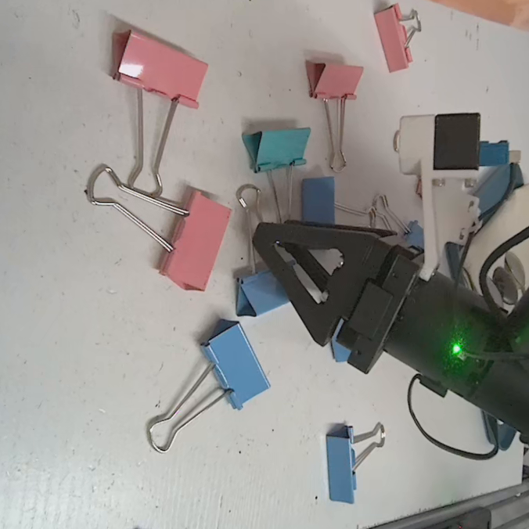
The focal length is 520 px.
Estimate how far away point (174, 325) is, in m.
0.32
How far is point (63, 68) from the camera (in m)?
0.27
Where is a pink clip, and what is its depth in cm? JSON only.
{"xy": [156, 68], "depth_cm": 29.7}
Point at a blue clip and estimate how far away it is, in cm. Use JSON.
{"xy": [260, 293], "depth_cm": 36.2}
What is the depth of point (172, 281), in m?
0.32
